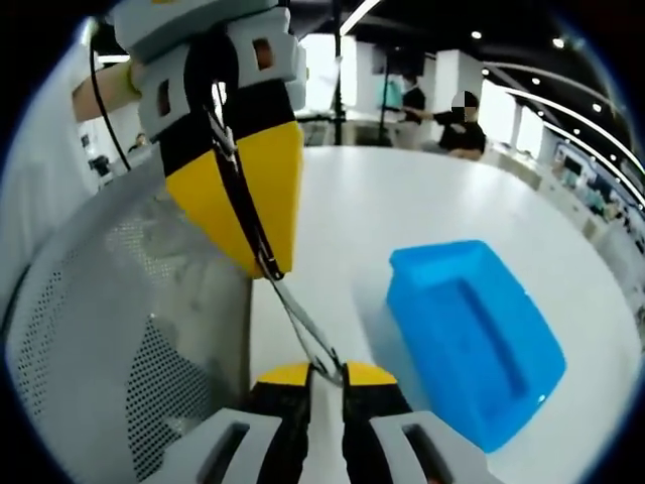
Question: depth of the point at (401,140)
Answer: Estimated at 188.7 cm.

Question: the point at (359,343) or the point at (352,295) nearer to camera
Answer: I'd say the point at (359,343).

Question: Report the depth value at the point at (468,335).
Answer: 16.0 cm, roughly.

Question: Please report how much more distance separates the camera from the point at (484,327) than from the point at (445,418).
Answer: The point at (484,327) is 6.4 cm farther back.

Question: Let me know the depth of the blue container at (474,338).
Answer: Somewhere near 15.6 cm.

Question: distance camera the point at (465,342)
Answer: The camera is 15.5 cm from the point at (465,342).

